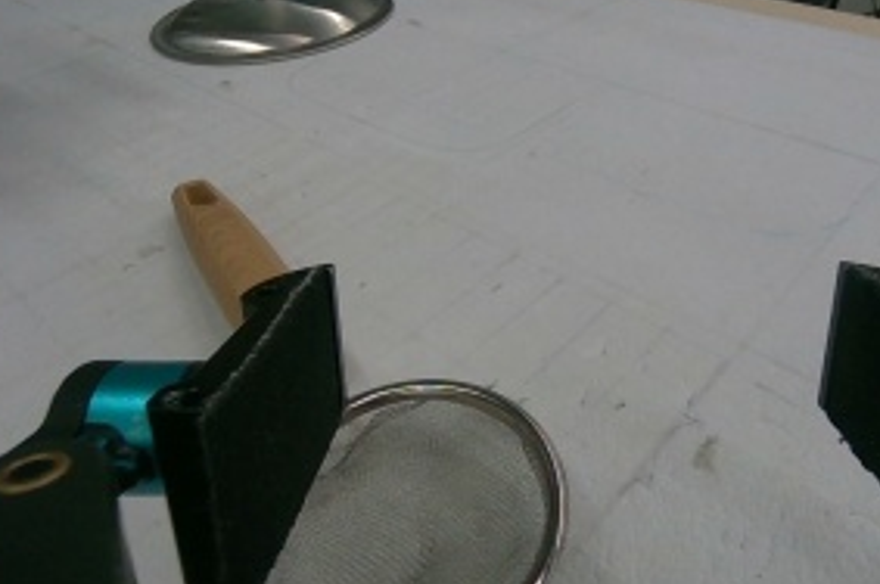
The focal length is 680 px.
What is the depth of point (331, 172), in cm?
27.6
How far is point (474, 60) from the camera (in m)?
0.361
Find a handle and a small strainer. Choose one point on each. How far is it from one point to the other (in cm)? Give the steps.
Handle: pixel (234, 256), depth: about 20.5 cm
Small strainer: pixel (424, 545), depth: about 15.1 cm
Gap in the image plane: about 9.3 cm
Depth gap = 20.5 - 15.1 = 5.4 cm
Distance = sqrt(gap in the image plane^2 + depth gap^2) = sqrt(9.3^2 + 5.4^2) = 10.8 cm
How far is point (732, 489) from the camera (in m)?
0.158
